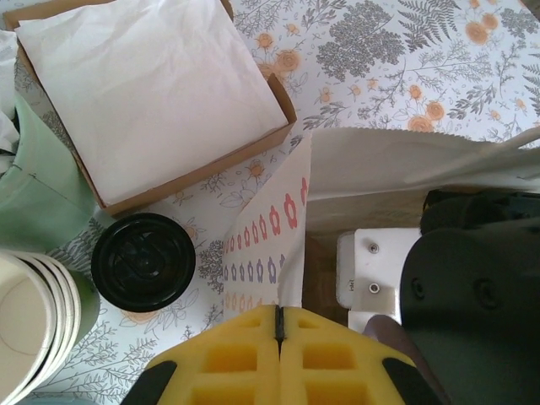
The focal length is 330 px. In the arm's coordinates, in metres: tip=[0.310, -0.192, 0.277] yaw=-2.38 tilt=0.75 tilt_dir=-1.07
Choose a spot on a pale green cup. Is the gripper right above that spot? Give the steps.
Pale green cup: pixel (34, 194)
Going straight down, the gripper lands at: (219, 301)
Offset right in the image ≈ -0.131 m
Offset up in the image ≈ 0.071 m
Image right, in the arm's axes = (cos(yaw), sin(yaw)) = (cos(-2.38), sin(-2.38)) = (-0.724, -0.690)
Image up, in the arm's axes = (-sin(yaw), cos(yaw)) = (0.690, -0.724)
Move = offset right × image right + offset up × image up = -0.131 × (-0.724, -0.690) + 0.071 × (0.690, -0.724) = (0.144, 0.039) m
Target = tip + move = (0.310, -0.192) + (0.144, 0.039) = (0.454, -0.153) m
Length of the move = √(0.144² + 0.039²) = 0.149 m
Lined up (within 0.02 m)? 0.149 ≥ 0.02, so no
